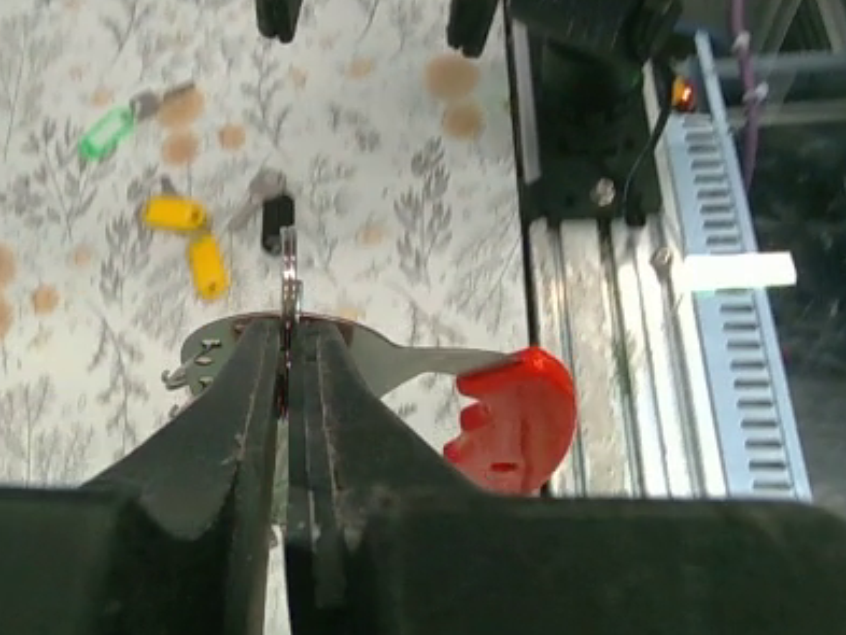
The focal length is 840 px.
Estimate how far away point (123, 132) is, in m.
0.629
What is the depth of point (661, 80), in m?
0.565
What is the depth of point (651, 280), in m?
0.495
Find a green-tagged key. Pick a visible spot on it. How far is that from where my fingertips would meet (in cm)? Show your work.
Where the fingertips would meet: at (281, 338), depth ≈ 14.9 cm
Green-tagged key: at (104, 136), depth ≈ 63.1 cm
Forward = object depth − fingertip depth = 63.1 − 14.9 = 48.2 cm
Right of the fingertips ≈ -14.6 cm
Down from the fingertips ≈ -9.1 cm
Distance = √(forward² + right² + down²) = √(48.2² + (-14.6)² + (-9.1)²) = 51.2 cm
